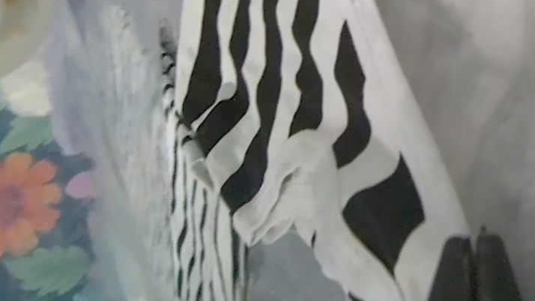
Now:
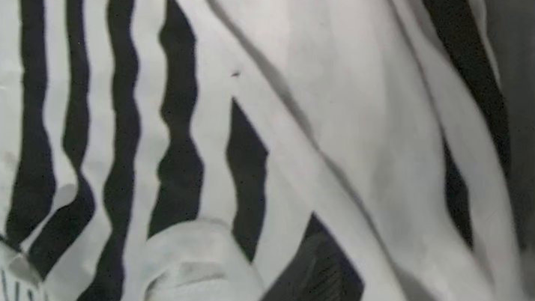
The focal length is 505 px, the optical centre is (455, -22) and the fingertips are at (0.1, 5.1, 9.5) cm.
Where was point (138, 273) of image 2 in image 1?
[277, 166]
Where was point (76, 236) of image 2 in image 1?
[232, 127]
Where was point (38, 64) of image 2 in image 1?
out of view
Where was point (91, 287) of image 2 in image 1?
[239, 171]
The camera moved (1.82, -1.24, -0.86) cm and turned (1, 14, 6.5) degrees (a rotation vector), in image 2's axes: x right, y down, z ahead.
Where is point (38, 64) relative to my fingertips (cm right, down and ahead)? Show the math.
In image 1: out of view, so can't triangulate
Depth by eye ≈ 20.5 cm
Right of the camera ≈ -17.0 cm
Down from the camera ≈ 3.3 cm
Offset = (right, down, depth) − fingertips = (-17.0, 3.3, 20.5) − (0.1, 5.1, 9.5) = (-17.1, -1.8, 11.0) cm
Between the fingers? no
